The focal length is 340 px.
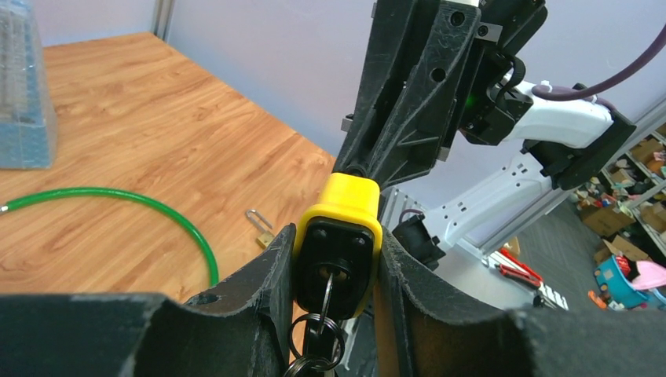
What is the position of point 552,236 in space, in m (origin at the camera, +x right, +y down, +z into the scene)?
(2.225, 0.463, 3.512)

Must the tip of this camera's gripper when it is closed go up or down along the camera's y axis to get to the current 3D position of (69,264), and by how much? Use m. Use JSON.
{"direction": "down", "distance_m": 0.070}

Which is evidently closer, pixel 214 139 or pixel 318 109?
pixel 214 139

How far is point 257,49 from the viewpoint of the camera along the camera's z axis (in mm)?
822

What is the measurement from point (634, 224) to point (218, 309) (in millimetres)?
5398

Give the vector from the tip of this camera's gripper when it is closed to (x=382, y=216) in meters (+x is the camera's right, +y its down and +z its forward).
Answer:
(0.103, 0.040, 0.643)

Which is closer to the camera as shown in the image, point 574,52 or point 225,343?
point 225,343

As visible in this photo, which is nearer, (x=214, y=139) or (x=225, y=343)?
(x=225, y=343)

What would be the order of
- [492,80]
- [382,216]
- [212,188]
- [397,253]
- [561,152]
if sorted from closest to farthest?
[397,253], [492,80], [561,152], [212,188], [382,216]

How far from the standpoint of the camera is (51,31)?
0.628 meters

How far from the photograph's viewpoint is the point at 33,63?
0.395 meters

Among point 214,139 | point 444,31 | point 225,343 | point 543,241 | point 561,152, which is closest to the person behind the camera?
point 225,343

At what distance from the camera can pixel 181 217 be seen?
51.5 centimetres

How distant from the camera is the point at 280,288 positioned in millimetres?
93

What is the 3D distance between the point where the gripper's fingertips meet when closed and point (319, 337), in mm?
51

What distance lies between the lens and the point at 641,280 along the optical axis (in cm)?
305.4

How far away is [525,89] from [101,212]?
55.7 cm

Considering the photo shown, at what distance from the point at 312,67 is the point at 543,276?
286.1 cm

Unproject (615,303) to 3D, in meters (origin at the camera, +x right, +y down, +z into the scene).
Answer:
(2.471, 1.002, 3.003)

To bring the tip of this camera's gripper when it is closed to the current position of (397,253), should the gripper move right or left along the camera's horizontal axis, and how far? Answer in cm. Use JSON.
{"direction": "right", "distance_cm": 2.0}

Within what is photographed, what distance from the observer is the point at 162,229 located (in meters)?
0.494

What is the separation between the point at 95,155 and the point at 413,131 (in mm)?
533

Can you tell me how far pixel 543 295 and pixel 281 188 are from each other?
28.36 inches

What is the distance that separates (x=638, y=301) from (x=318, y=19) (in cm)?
374.2

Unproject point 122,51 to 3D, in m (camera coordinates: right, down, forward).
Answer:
(-0.471, -0.305, 0.732)

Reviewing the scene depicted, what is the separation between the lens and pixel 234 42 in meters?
0.831

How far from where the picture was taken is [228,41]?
2.737ft
